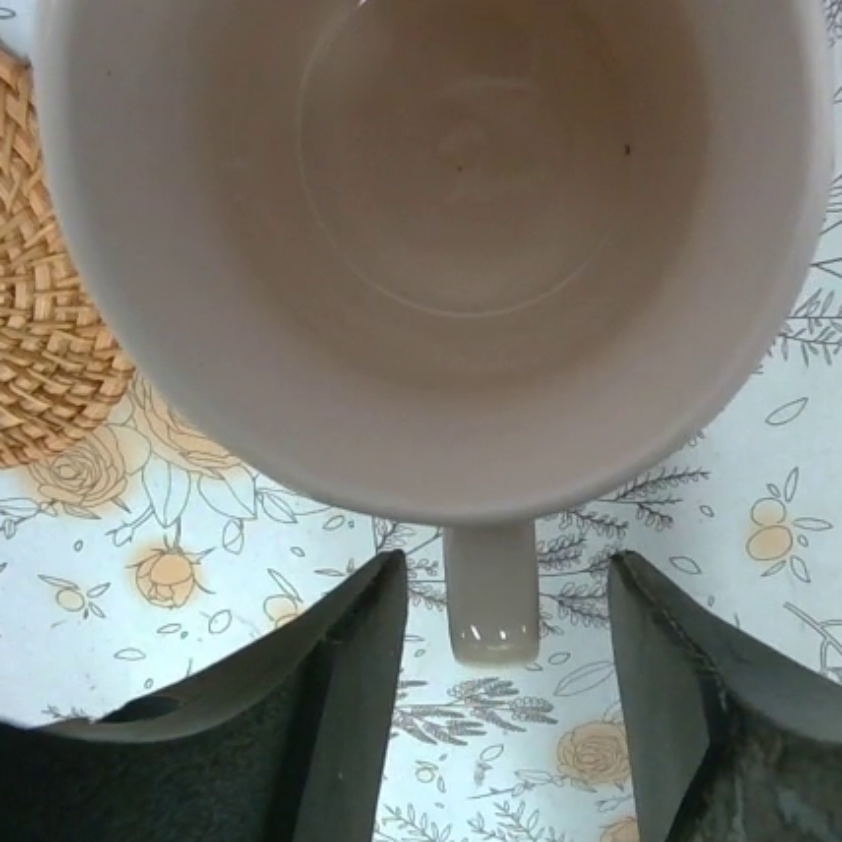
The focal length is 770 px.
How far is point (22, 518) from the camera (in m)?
0.208
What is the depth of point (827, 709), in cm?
7.3
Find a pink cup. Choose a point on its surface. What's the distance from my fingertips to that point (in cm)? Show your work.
Where the fingertips would meet: at (507, 571), depth ≈ 14.9 cm
Pink cup: at (445, 211), depth ≈ 13.1 cm
Forward = object depth - fingertip depth = 13.1 - 14.9 = -1.8 cm
Right of the fingertips ≈ -1.0 cm
Down from the fingertips ≈ -6.4 cm
Distance = √(forward² + right² + down²) = √((-1.8)² + (-1.0)² + (-6.4)²) = 6.7 cm
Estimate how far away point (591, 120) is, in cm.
12.9
